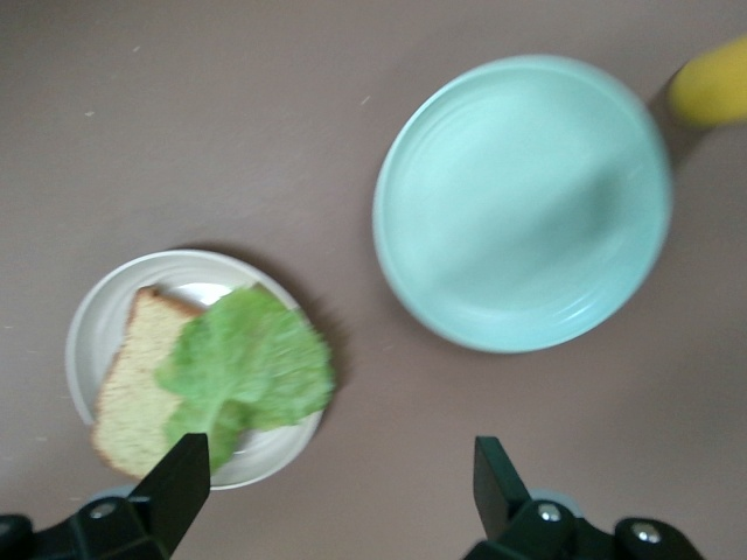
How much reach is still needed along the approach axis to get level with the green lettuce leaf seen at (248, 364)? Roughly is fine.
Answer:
0.16 m.
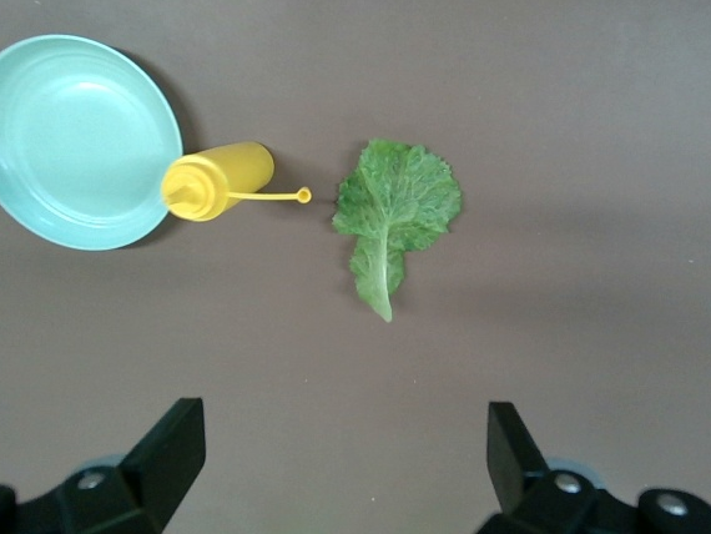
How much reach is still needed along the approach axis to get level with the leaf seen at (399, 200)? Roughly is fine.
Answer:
0.31 m.
